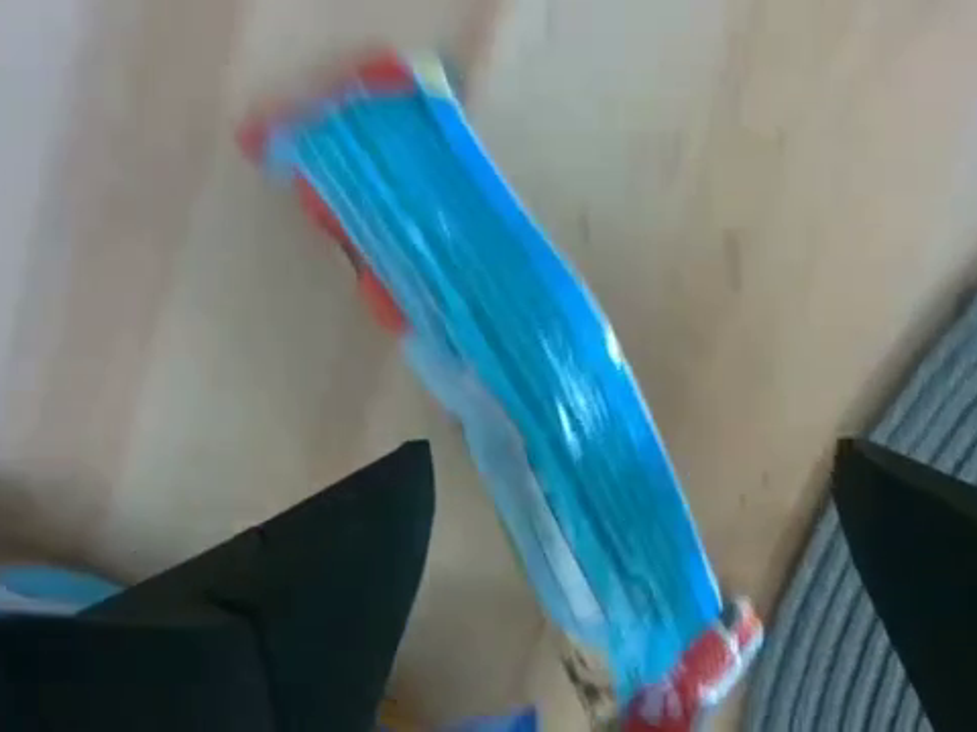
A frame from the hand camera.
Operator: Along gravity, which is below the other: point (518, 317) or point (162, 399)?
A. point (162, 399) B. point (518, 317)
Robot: A.
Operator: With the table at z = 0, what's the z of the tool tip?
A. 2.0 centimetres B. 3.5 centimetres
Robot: A.
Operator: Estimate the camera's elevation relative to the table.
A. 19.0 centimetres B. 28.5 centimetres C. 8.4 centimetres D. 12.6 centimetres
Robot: D.
